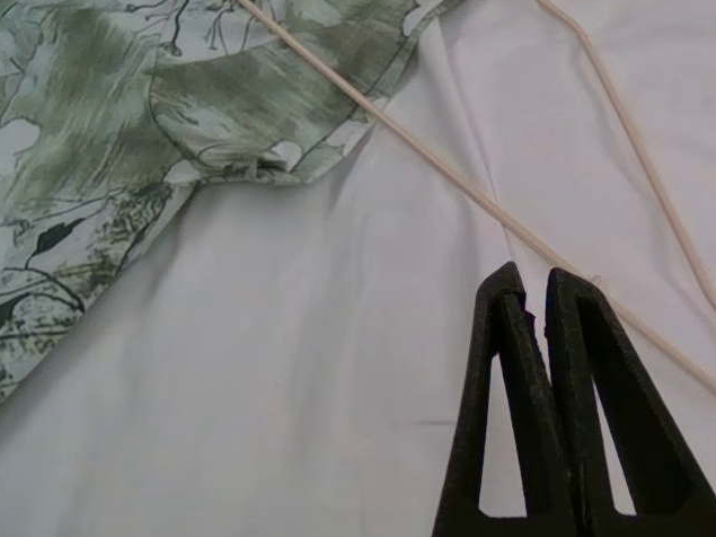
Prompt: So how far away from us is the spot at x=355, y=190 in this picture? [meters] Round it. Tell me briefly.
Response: From the viewpoint of this photo, the spot at x=355, y=190 is 0.32m away.

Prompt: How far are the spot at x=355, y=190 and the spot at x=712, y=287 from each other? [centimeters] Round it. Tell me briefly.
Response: The direct distance between the spot at x=355, y=190 and the spot at x=712, y=287 works out to 16cm.

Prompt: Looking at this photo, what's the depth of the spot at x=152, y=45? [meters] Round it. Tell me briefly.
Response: In this image, the depth of the spot at x=152, y=45 is roughly 0.38m.

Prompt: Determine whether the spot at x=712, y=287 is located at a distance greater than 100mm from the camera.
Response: Yes

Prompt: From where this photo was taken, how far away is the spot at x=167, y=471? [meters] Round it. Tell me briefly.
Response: Looking through the camera, the spot at x=167, y=471 is about 0.28m away.

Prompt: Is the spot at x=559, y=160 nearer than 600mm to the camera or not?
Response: Yes

